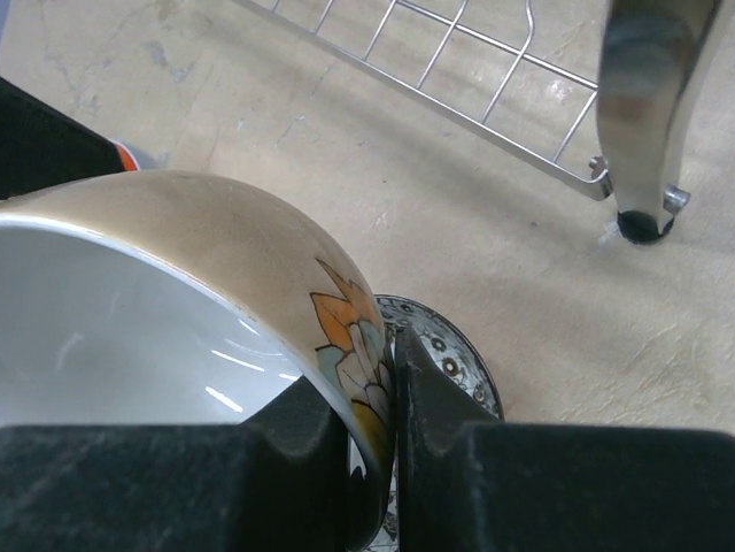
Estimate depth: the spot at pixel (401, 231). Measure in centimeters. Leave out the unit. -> 28.9
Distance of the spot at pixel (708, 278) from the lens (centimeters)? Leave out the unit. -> 21.1
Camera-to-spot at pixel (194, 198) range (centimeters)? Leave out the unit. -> 10.0
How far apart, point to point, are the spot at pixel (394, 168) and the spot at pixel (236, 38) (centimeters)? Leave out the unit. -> 17.7
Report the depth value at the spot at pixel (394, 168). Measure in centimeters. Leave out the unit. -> 29.5
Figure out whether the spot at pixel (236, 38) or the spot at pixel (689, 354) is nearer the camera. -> spot at pixel (689, 354)
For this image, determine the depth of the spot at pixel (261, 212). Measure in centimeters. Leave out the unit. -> 10.9
